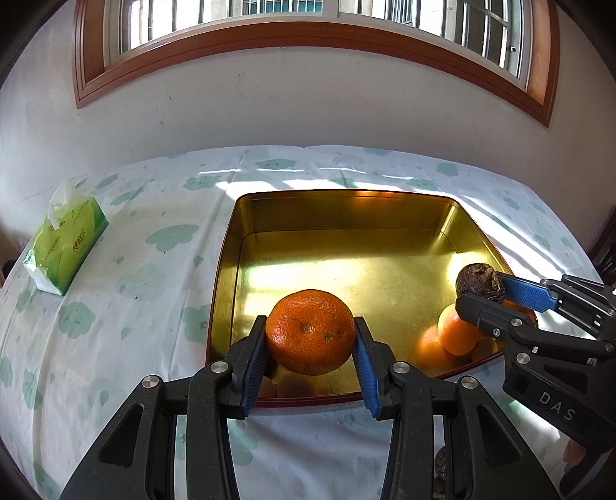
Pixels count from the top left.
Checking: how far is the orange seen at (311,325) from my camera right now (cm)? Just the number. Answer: 9.5
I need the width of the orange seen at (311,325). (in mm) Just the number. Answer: 39
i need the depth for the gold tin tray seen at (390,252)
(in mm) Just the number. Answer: 232
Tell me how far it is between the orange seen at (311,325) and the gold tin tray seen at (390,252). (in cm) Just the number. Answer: 16.3
